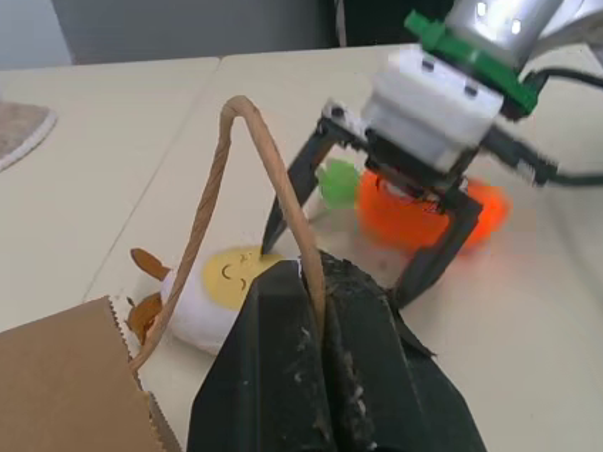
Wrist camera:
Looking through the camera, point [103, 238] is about 39.7 centimetres away.
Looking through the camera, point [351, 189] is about 36.6 centimetres away.
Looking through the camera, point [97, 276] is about 36.4 centimetres away.
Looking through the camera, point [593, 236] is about 34.7 centimetres away.
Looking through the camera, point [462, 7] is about 26.9 centimetres away.
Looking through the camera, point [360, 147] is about 28.1 centimetres away.
